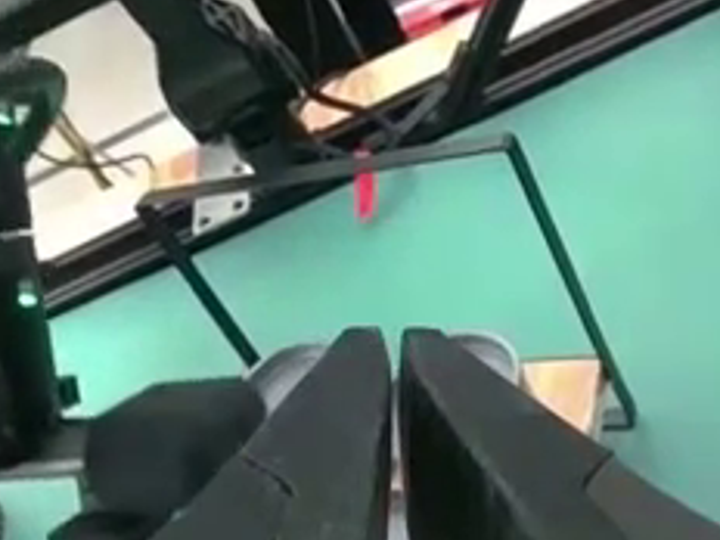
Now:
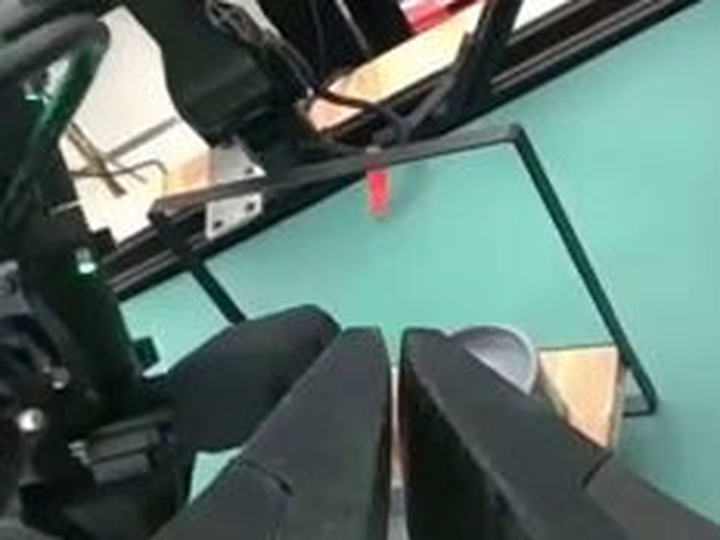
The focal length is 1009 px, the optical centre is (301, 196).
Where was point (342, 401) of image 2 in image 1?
on the gripper
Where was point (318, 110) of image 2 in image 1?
[309, 111]
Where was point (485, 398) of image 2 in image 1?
on the gripper
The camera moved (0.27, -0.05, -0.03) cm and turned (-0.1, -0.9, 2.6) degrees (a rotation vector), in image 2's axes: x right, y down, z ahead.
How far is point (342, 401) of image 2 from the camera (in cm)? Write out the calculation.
Same point in image 1: it moves with the camera, so can't triangulate
Depth ≈ 8.6 cm
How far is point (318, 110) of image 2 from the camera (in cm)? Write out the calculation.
Same point in image 1: (309, 111)
Lens distortion: small
Without the rotation = (309, 111) rotated by (0.1, 0.9, -2.6) degrees = (321, 109)
Disparity in x = 321 - 318 = 3 px, too small to triangulate
Depth ≈ 85.8 cm
